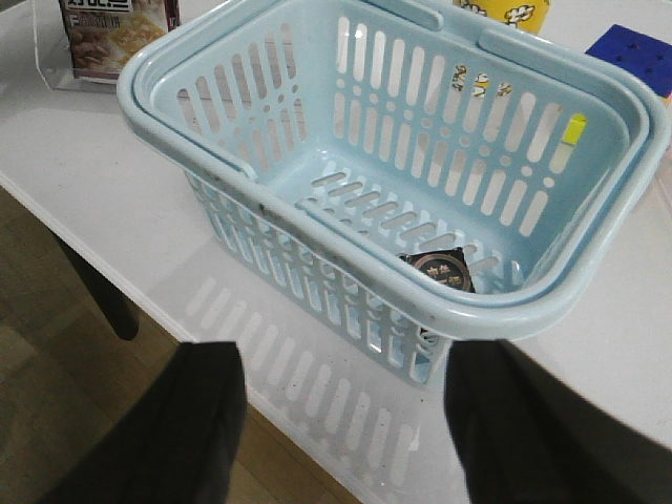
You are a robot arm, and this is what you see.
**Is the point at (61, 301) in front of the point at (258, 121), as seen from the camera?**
no

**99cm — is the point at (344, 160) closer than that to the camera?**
yes

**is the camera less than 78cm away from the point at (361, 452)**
yes

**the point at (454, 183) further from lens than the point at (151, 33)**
no

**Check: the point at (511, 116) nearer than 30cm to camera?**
no

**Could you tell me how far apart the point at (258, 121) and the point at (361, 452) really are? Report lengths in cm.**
Roughly 28.8cm.

